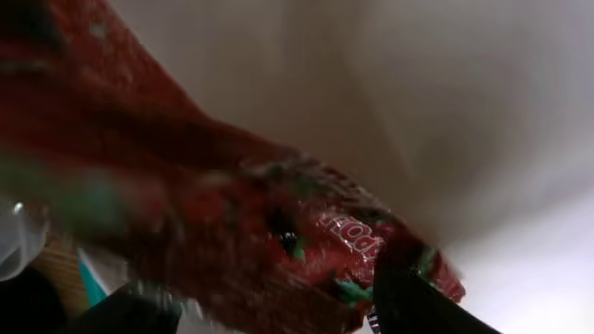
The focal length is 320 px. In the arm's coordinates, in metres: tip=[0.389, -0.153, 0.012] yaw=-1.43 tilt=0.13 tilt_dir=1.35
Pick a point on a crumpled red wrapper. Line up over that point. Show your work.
Crumpled red wrapper: pixel (291, 225)
Going straight down, the gripper lands at: (278, 271)
Error right in the image ≈ 0.003 m
Error up in the image ≈ 0.016 m
Image right, in the arm's axes = (cos(yaw), sin(yaw)) = (cos(-1.43), sin(-1.43)) = (0.140, -0.990)
Image up, in the arm's axes = (-sin(yaw), cos(yaw)) = (0.990, 0.140)
Move = error right × image right + error up × image up = 0.003 × (0.140, -0.990) + 0.016 × (0.990, 0.140) = (0.016, -0.001) m
New position = tip + move = (0.389, -0.153) + (0.016, -0.001) = (0.405, -0.154) m
Length of the move = √(0.016² + (-0.001)²) = 0.016 m
Lined up before the move (within 0.02 m)? 0.016 < 0.02, so yes
